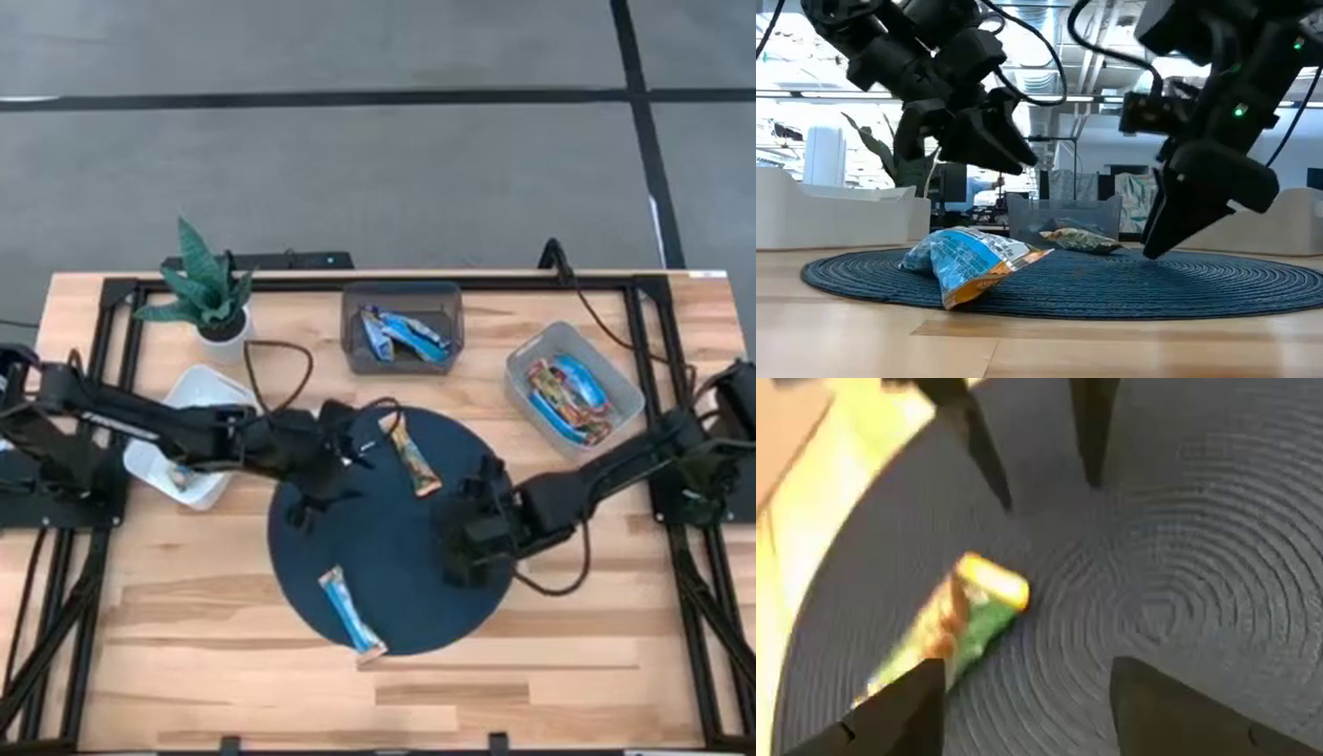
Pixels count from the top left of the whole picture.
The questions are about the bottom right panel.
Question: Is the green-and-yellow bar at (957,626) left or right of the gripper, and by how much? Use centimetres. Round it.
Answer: Left by 2 centimetres.

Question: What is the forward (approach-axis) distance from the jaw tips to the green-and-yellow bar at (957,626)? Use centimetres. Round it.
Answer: 10 centimetres.

